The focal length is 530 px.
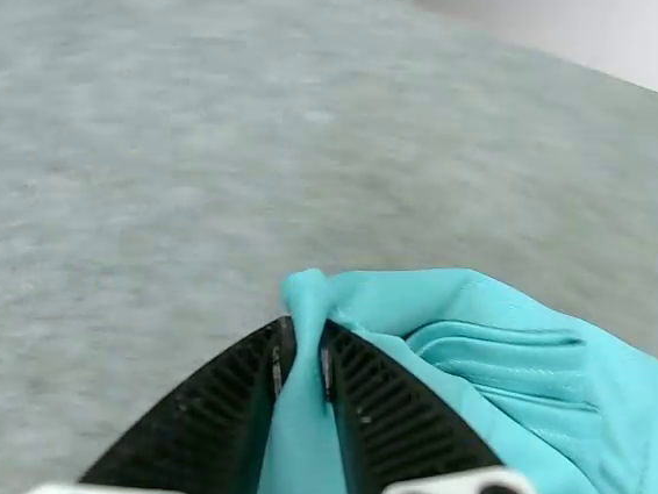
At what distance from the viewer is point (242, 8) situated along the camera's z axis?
1.139ft

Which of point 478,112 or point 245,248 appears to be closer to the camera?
point 245,248

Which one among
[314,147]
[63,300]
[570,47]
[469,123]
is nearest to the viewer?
[63,300]

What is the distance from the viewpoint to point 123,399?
10.41 inches

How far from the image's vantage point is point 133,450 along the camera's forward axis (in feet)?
0.282

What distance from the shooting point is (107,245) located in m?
0.279

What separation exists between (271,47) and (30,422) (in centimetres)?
25.7

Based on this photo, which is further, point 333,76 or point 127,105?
point 333,76

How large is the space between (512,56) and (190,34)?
262 mm

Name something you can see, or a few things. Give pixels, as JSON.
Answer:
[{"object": "teal shirt", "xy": [491, 371]}]

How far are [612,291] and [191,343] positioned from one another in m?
0.326

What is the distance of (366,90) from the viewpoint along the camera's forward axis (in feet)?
1.214

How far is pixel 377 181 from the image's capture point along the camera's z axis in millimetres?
356

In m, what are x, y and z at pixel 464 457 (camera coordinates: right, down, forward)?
(0.022, 0.034, 0.085)

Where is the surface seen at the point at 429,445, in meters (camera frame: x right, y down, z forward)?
(0.017, 0.033, 0.088)

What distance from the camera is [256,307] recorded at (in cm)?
30.2

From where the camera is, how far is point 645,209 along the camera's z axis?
0.458 m

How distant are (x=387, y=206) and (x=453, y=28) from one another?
16.9cm
